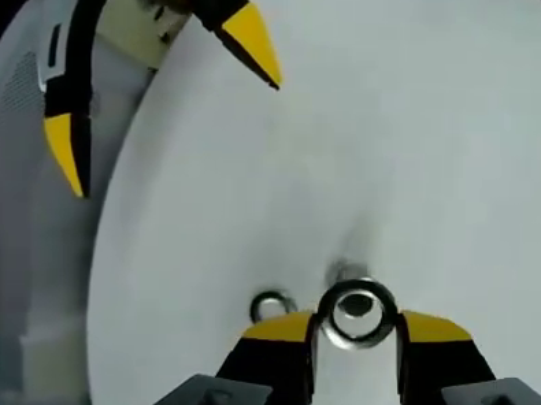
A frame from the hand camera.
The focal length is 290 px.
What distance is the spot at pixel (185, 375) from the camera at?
The depth is 22.4 cm.
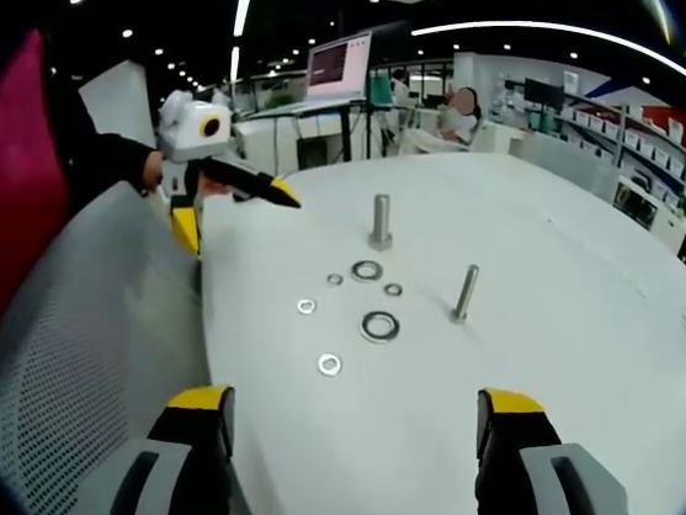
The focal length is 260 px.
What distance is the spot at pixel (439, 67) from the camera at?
The depth is 335.3 cm.
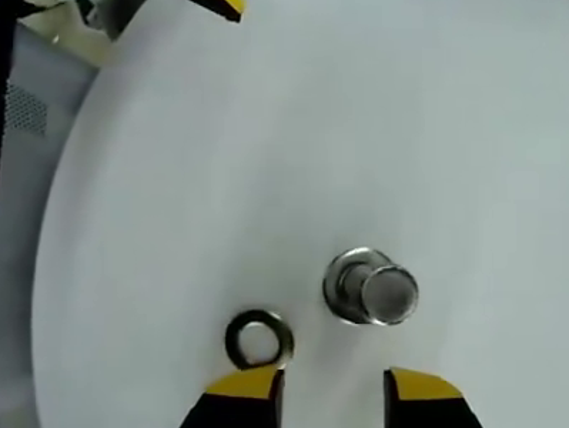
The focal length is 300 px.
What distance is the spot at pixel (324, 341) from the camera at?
The depth is 14.3 cm.
